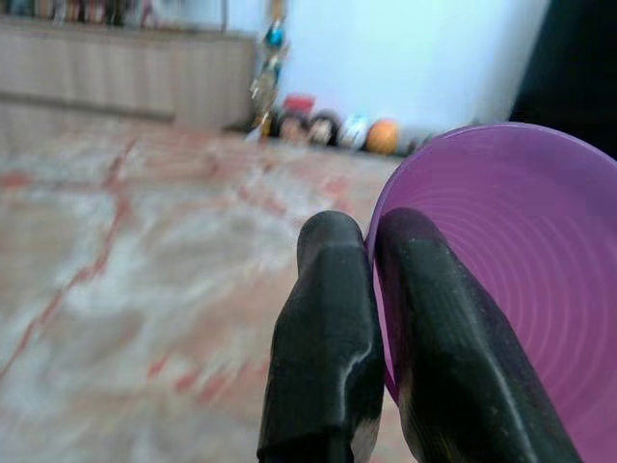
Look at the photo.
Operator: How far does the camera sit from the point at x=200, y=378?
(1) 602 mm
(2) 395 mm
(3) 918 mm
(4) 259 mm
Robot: 4
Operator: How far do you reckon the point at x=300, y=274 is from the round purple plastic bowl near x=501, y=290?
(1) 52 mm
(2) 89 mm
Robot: 2
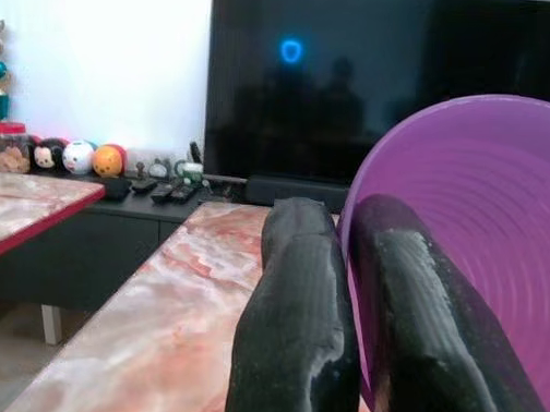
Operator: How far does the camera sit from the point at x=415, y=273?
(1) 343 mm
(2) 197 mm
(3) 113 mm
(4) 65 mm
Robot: 4
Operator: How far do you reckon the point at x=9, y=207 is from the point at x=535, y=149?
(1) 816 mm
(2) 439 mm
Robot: 1
